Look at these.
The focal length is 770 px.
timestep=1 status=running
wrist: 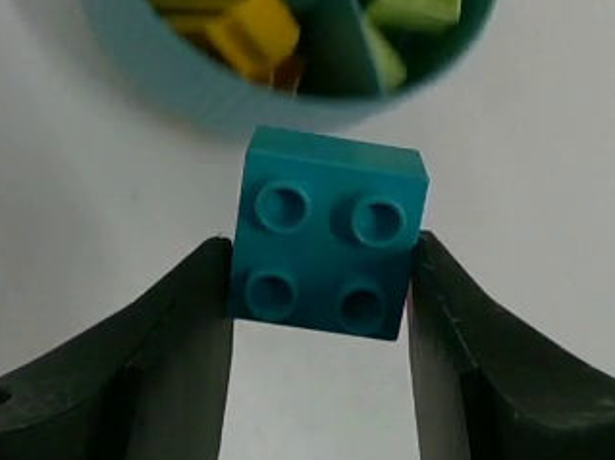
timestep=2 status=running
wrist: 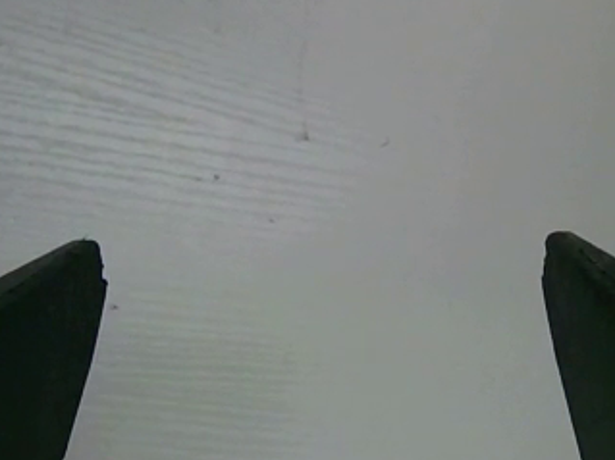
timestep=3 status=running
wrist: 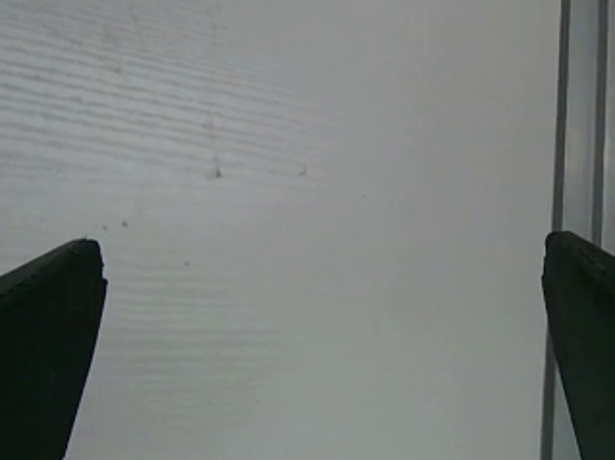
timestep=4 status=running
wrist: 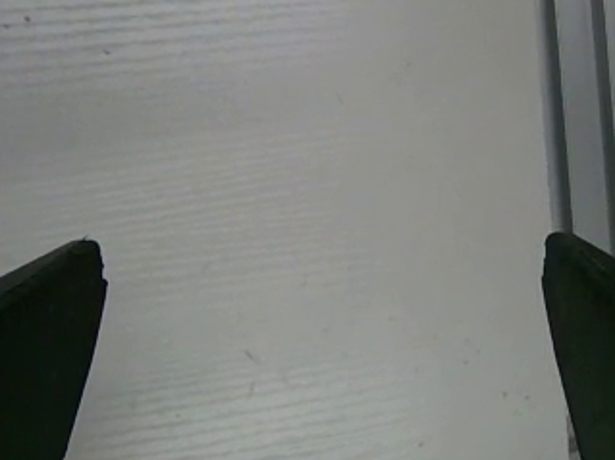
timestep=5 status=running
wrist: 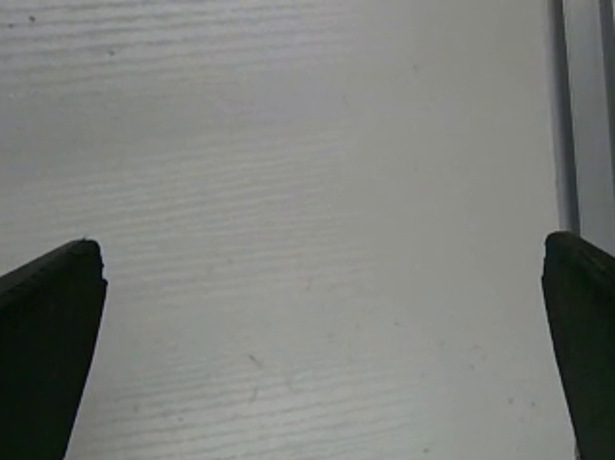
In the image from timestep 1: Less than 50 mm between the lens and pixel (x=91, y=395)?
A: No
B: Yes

A

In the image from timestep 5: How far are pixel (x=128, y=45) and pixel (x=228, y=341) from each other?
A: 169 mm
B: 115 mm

B

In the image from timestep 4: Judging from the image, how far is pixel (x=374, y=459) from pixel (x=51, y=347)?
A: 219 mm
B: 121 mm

A

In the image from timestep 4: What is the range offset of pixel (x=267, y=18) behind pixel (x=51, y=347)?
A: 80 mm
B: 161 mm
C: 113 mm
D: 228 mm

B

